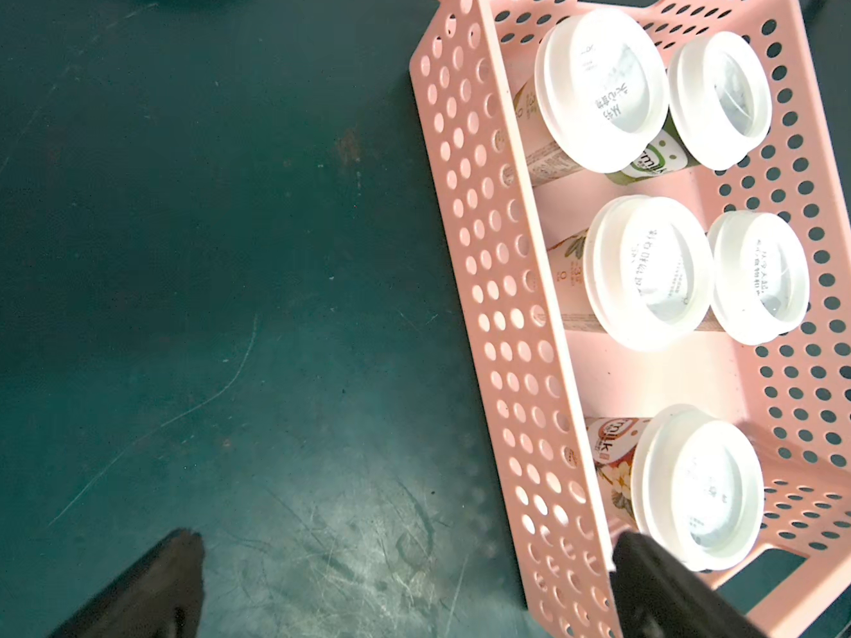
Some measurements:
[request] Is the yogurt cup at (593,100) less than 40 centimeters from where the fingers end?
A: Yes B: No
[reply] A
[request] Is the lid at (760,298) less than 20 centimeters from where the fingers end?
A: No B: Yes
[reply] A
